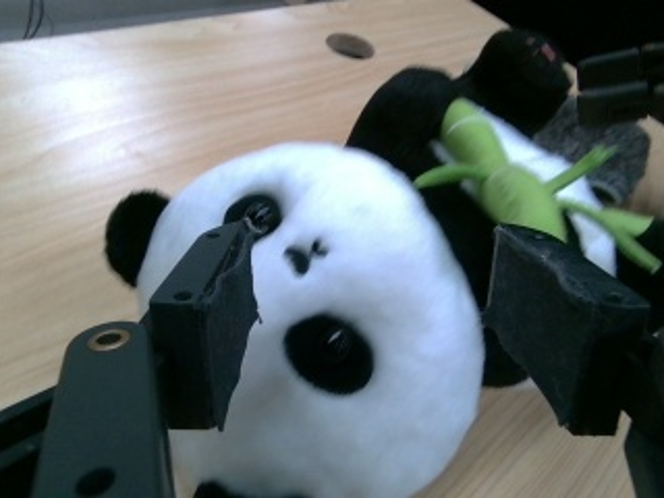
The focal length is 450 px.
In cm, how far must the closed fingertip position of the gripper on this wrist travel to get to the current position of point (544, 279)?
4.3

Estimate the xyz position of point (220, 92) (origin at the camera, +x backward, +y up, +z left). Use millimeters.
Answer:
(-347, 121, 86)

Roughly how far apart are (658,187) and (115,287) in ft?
1.439

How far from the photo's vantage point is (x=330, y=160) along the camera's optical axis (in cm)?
16.0

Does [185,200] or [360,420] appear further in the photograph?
[185,200]

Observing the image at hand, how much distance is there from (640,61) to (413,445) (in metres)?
0.343

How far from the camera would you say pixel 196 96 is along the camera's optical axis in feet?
1.107

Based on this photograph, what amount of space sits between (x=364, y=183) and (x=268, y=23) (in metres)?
0.351

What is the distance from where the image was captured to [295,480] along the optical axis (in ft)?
0.434

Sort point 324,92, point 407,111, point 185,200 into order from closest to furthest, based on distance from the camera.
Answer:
point 185,200 → point 407,111 → point 324,92

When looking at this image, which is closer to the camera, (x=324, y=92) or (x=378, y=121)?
(x=378, y=121)

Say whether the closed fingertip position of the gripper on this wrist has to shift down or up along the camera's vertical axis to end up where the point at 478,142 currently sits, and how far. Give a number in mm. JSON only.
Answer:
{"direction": "up", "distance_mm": 44}

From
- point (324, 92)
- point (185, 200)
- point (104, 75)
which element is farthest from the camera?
point (324, 92)

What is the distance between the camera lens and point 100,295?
0.221 m

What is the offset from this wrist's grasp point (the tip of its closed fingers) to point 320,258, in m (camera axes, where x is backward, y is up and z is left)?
(-0.020, -0.001, 0.012)

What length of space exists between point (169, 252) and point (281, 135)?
19.3 centimetres

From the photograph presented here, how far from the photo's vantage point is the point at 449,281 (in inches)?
5.57

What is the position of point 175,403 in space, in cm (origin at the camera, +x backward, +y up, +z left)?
(-7.5, -2.6, 2.6)

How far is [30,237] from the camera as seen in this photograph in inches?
9.15

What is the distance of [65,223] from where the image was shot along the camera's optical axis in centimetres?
24.2

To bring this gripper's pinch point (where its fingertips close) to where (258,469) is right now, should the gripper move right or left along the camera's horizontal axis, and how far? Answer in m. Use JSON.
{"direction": "left", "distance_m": 0.031}

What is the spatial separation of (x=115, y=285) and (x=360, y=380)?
0.501 ft

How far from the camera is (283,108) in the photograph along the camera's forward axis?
35.2 centimetres

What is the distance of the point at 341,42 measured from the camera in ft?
1.469

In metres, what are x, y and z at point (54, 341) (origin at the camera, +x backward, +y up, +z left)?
(-0.202, -0.042, 0.126)

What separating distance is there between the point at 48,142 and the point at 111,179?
50mm

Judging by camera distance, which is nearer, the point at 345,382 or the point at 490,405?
the point at 345,382
